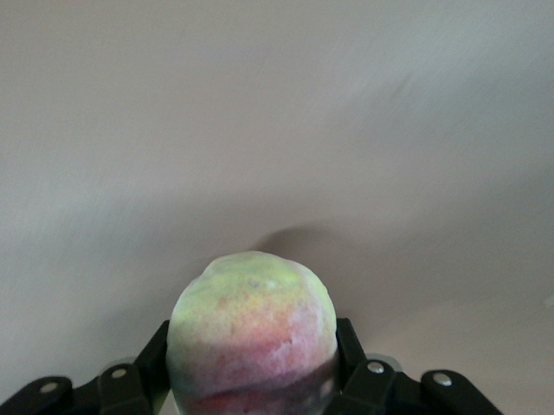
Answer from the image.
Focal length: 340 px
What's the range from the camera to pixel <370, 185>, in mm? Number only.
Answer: 179
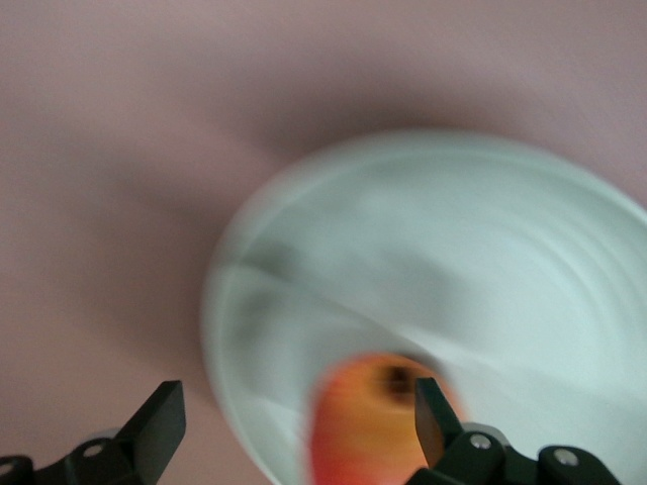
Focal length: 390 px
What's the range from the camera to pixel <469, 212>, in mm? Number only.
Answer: 171
